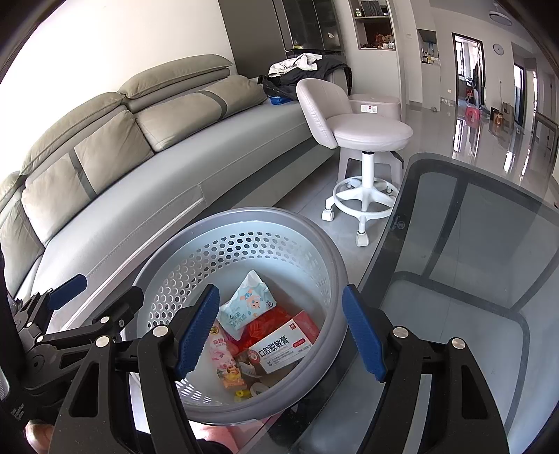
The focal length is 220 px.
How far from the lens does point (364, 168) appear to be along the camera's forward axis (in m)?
0.728

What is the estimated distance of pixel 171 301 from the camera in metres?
0.281

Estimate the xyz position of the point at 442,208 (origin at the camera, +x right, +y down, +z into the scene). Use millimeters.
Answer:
(249, -46, 260)

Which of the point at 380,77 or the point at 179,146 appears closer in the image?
the point at 179,146

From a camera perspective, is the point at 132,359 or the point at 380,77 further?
the point at 380,77

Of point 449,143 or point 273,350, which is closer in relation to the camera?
point 273,350

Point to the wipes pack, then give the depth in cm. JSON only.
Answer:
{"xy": [250, 304], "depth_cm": 33.6}

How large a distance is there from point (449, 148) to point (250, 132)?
2.054 m

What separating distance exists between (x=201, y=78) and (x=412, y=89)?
3.286m

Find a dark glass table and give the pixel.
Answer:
[471, 279]

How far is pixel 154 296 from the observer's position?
25.3cm

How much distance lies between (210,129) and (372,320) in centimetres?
99.4

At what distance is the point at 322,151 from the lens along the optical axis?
978 mm

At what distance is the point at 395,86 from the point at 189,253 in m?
2.218

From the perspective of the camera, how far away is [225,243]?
0.318 meters

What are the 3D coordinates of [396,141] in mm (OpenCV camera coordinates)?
(343, -285, 520)

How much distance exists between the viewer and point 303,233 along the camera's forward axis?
244 millimetres

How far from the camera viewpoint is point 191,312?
85mm

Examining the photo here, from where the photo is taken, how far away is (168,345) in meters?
0.066

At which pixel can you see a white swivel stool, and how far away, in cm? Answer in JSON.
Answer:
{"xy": [367, 136], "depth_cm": 53.7}
